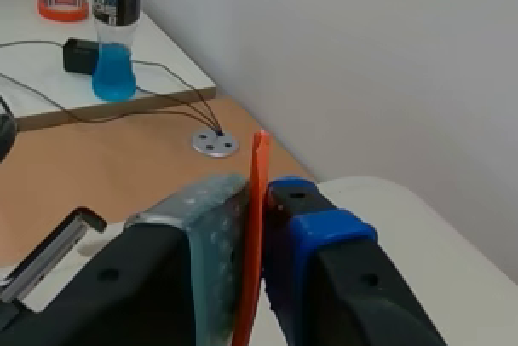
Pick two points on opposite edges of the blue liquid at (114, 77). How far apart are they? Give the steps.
Real span ≈ 9.2 cm
Endpoints: (114, 43), (114, 101)
Apparent span = 101 - 43 = 58 px
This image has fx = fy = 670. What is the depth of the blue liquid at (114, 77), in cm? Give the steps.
Distance from the camera = focal length · real span / apparent span = 670 · 9.2 / 58 = 106.3 cm
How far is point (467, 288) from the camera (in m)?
0.582
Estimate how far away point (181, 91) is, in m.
1.135
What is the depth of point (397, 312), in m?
0.082
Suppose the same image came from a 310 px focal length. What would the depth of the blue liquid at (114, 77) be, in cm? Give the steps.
Distance from the camera = focal length · real span / apparent span = 310 · 9.2 / 58 = 49.2 cm
